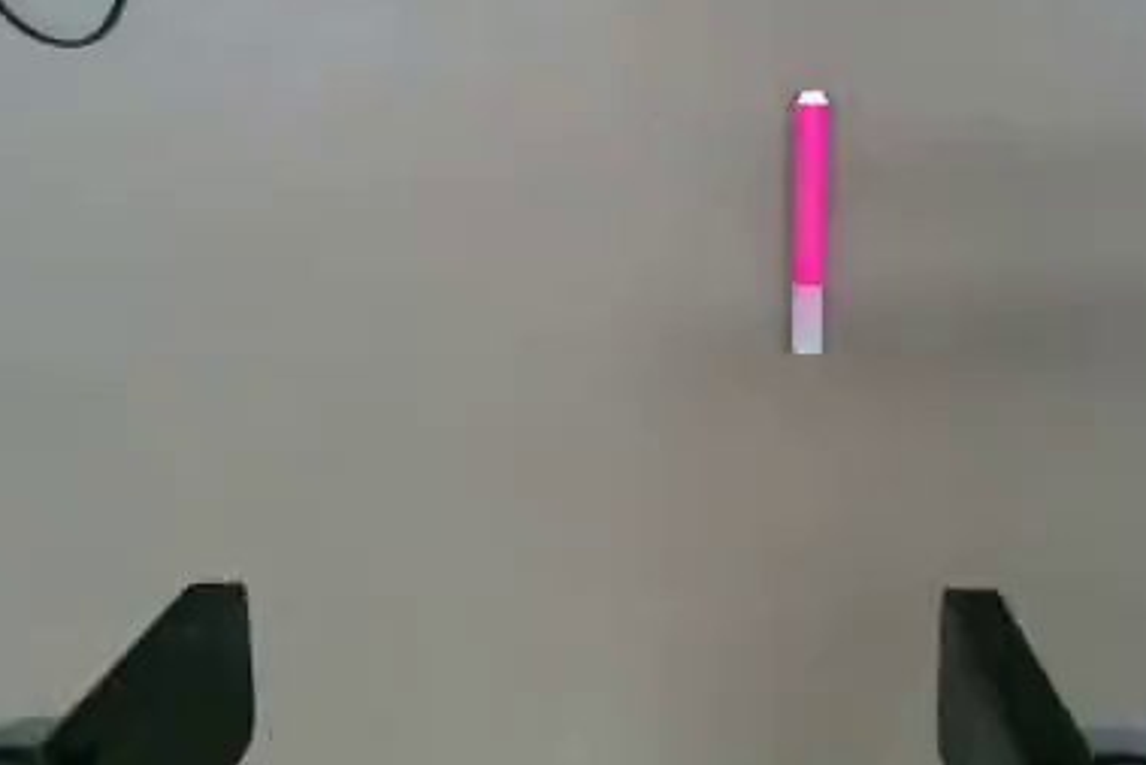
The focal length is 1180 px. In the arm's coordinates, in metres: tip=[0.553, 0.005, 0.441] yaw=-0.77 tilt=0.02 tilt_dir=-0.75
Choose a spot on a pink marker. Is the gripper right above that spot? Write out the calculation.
Pink marker: at (811, 110)
Spot straight below the gripper: (648, 215)
Gap right in the image ≈ 0.081 m
Gap up in the image ≈ 0.052 m
Image right, in the arm's axes = (cos(yaw), sin(yaw)) = (cos(-0.77), sin(-0.77)) = (0.718, -0.696)
Image up, in the arm's axes = (-sin(yaw), cos(yaw)) = (0.696, 0.718)
Move = gap right · image right + gap up · image up = 0.081 · (0.718, -0.696) + 0.052 · (0.696, 0.718) = (0.094, -0.019) m
Target = tip + move = (0.553, 0.005) + (0.094, -0.019) = (0.647, -0.014) m
Length of the move = √(0.094² + (-0.019)²) = 0.096 m
Lined up (within 0.02 m)? 0.096 ≥ 0.02, so no
